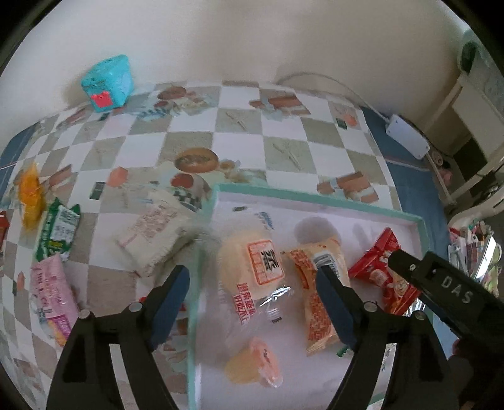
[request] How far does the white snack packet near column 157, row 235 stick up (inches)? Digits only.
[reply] 0.7
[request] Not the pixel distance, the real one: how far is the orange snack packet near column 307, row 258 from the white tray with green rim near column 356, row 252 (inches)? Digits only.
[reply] 3.4
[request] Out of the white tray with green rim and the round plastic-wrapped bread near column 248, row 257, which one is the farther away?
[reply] white tray with green rim
